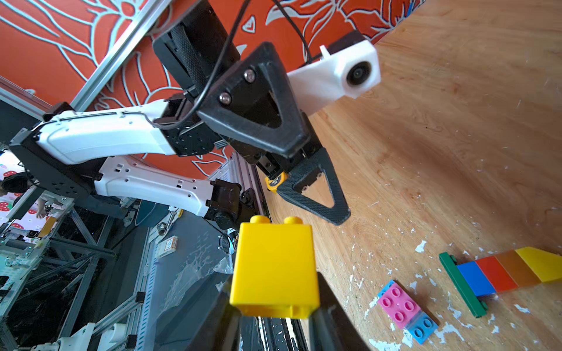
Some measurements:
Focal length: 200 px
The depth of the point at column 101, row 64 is 509 mm.
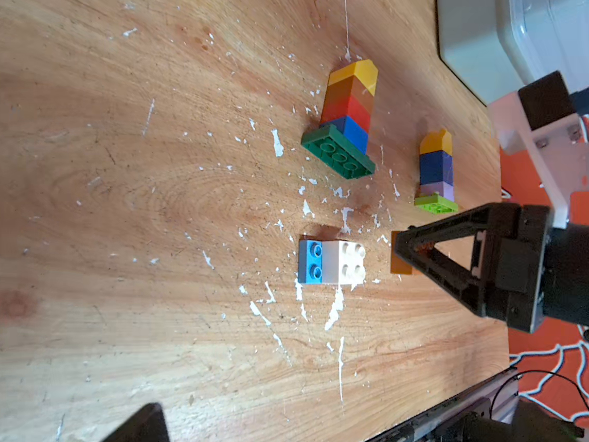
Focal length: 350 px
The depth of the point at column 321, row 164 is 301 mm.
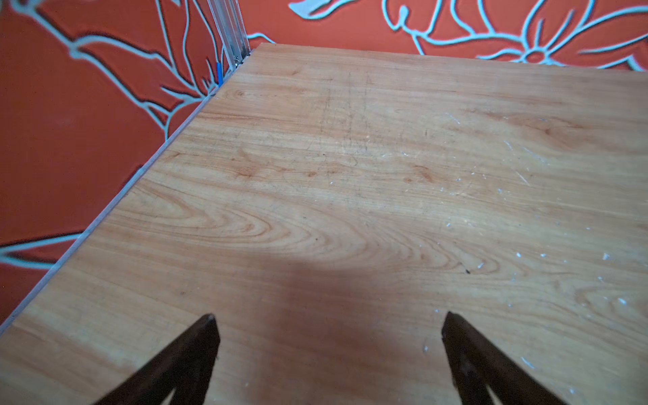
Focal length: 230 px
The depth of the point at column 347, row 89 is 325 mm.
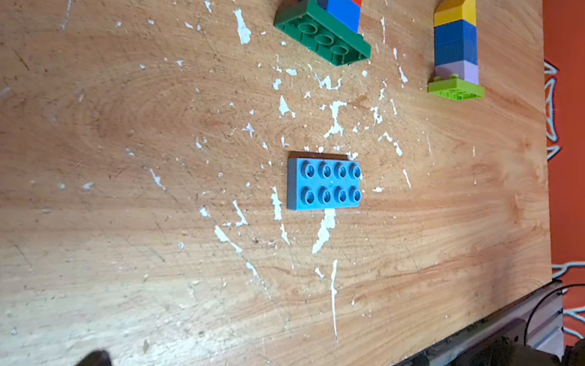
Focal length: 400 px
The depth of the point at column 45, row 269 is 174 mm.
